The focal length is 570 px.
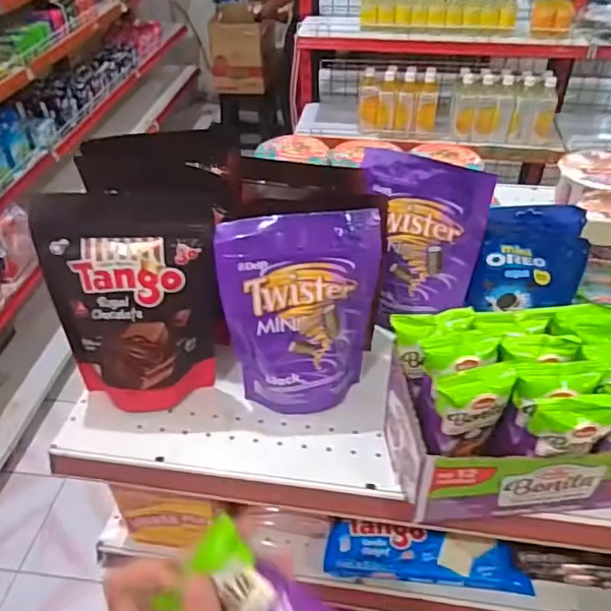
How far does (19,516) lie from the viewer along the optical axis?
1.602 m

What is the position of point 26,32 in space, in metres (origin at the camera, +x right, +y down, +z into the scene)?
(-0.888, -0.871, 1.799)

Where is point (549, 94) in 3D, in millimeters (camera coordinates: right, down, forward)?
(714, -618, 1665)

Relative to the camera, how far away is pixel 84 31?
7.083 ft

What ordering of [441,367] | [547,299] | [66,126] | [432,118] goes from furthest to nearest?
[66,126] > [432,118] > [547,299] > [441,367]

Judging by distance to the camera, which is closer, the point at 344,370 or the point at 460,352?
the point at 460,352

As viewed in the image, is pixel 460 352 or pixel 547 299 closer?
pixel 460 352

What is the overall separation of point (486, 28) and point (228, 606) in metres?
1.724

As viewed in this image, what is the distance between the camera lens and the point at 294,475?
55.0 centimetres

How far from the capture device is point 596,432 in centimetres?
42.1

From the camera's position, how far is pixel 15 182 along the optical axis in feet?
5.897

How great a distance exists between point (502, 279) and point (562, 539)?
270mm

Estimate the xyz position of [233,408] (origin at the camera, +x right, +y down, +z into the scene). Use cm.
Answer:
(-7.7, 10.9, 60.4)

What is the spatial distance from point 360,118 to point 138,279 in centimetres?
143.2

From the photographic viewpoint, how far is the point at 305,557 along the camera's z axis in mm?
697

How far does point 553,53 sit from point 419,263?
1360mm

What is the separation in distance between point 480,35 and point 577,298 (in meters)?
1.281

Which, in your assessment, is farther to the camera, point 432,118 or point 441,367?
point 432,118

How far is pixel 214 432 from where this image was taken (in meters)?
0.584

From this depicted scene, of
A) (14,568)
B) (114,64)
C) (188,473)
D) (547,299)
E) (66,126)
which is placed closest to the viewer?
(188,473)

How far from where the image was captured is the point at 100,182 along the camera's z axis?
23.47 inches

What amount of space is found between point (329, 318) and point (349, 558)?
11.04 inches

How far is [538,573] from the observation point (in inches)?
25.66
